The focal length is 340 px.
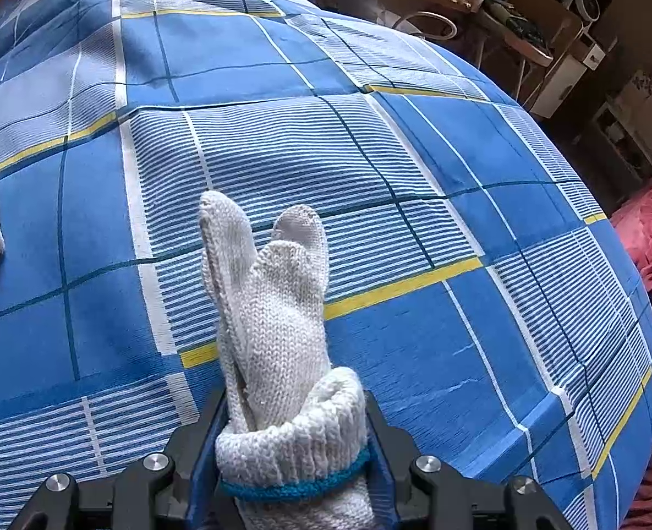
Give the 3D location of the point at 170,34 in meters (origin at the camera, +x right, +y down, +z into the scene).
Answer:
(-0.123, -0.204, 0.219)

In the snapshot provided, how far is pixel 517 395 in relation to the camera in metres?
0.14

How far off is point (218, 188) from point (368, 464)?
136 millimetres

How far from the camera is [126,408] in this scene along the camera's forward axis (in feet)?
0.33

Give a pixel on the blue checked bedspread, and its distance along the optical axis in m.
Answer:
(409, 189), 0.192 m

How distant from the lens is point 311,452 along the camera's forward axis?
0.250 feet

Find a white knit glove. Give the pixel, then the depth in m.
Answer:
(272, 332), 0.098 m

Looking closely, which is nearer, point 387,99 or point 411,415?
point 411,415

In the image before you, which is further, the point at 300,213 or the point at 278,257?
the point at 300,213

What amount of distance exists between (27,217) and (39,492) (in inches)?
5.74

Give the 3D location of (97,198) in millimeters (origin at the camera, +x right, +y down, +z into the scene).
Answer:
(-113, -38, 140)

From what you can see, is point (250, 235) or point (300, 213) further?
point (300, 213)

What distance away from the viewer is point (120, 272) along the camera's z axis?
0.13 m

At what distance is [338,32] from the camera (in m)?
0.29

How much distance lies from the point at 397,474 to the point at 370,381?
6.0cm

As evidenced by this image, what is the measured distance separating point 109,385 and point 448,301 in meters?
0.16

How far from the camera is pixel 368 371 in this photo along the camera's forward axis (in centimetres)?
13.2

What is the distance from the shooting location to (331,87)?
23.0 cm

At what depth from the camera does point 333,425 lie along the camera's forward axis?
0.08 meters
